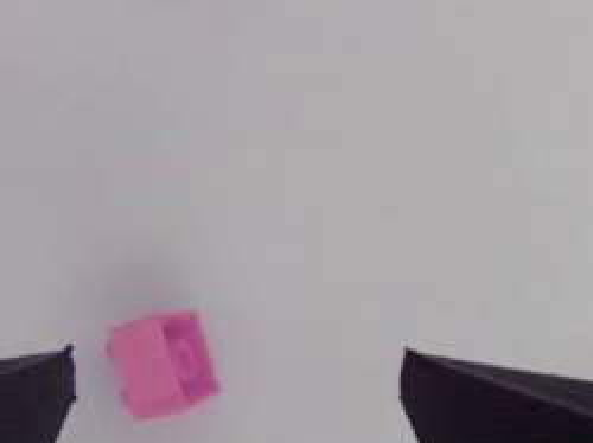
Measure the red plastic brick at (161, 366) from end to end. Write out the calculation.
Real size ≈ 3.2 cm
Endpoints: (147, 316), (175, 414)
Size in the image = √((175 − 147)² + (414 − 316)²) = 102 px
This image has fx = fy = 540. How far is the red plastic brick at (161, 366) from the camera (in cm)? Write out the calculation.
Depth = focal length × real size ÷ size in the image = 540 × 3.2 ÷ 102 = 16.9 cm
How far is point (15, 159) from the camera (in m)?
0.198
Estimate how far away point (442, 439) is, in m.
0.086
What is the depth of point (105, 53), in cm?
22.0
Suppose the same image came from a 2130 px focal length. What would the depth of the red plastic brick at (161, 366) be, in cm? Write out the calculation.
Depth = focal length × real size ÷ size in the image = 2130 × 3.2 ÷ 102 = 66.8 cm
